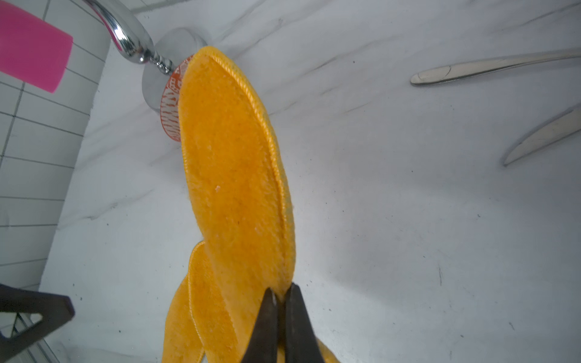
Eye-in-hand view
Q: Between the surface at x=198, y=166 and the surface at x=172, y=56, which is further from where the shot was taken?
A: the surface at x=172, y=56
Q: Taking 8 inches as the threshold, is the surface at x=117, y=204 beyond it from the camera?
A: yes
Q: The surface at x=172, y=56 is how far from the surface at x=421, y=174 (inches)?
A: about 16.6 inches
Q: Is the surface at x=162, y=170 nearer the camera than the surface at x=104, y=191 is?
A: yes
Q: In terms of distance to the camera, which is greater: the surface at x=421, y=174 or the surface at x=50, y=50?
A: the surface at x=50, y=50
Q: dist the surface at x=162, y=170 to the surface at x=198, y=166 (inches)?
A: about 10.6 inches
